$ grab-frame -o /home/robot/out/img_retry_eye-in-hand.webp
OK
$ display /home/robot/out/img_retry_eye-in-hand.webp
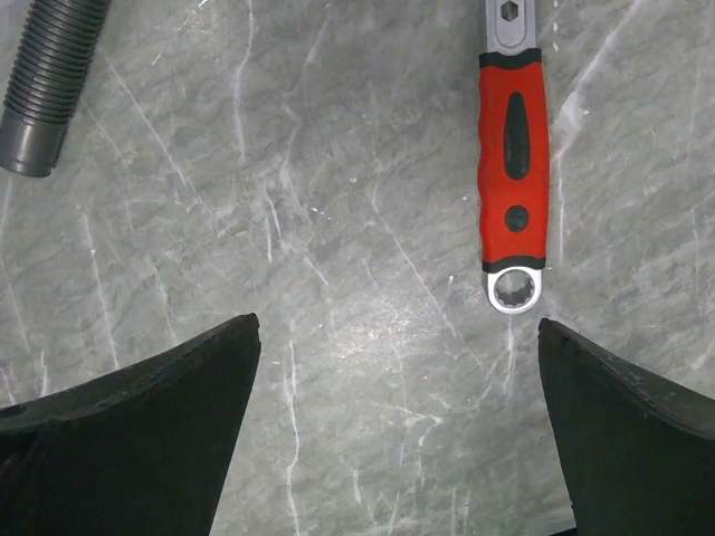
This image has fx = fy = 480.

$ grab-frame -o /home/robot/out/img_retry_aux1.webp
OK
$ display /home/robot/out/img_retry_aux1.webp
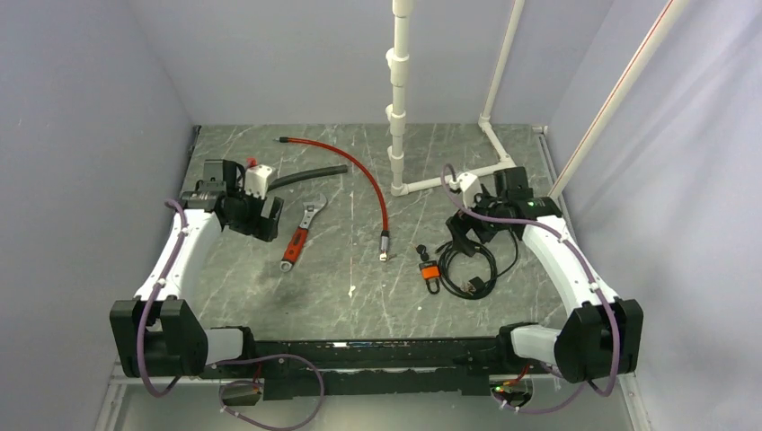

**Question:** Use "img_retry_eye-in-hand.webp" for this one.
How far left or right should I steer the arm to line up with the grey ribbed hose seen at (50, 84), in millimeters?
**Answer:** Should be 165 mm to the left.

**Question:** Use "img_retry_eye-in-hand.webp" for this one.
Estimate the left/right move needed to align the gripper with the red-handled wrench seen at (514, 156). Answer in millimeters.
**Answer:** Should be 53 mm to the right.

